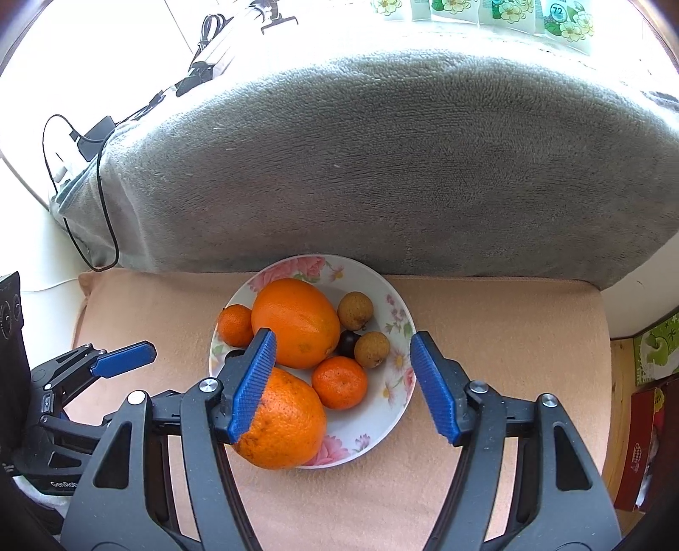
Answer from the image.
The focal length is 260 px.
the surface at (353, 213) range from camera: 153 millimeters.
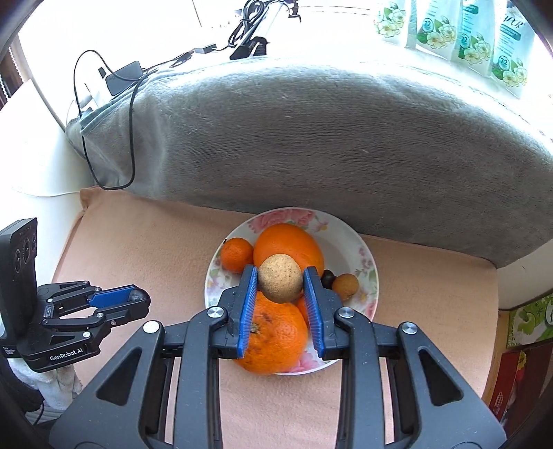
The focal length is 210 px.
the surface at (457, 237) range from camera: 165 millimeters.
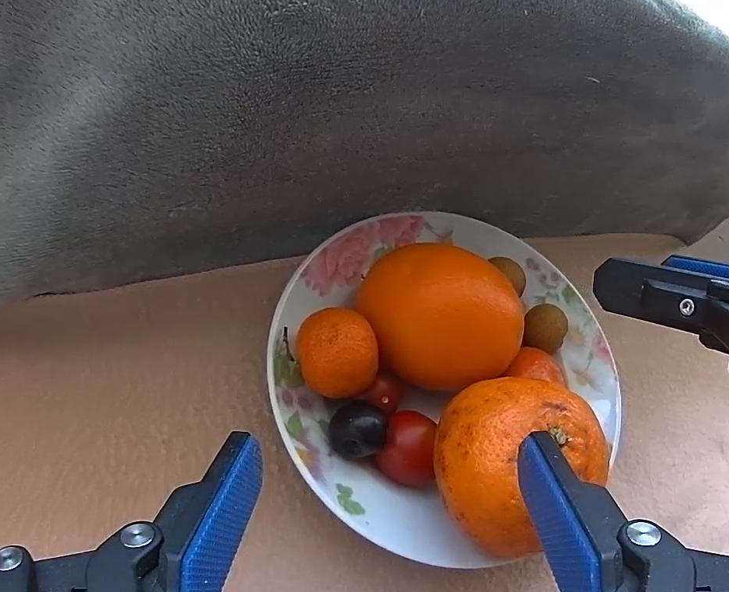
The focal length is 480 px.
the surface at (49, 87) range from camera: 115 millimeters.
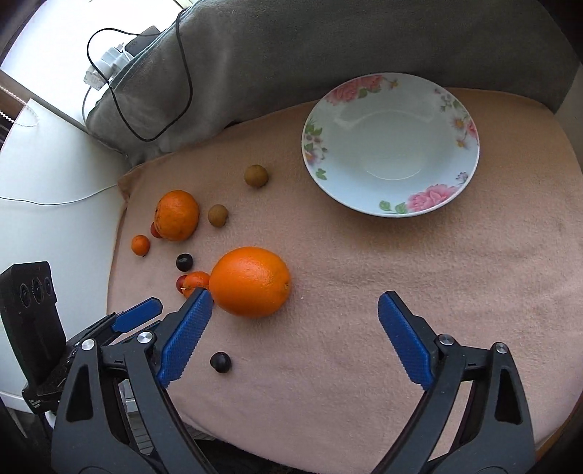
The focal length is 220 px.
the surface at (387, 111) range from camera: 208 millimeters.
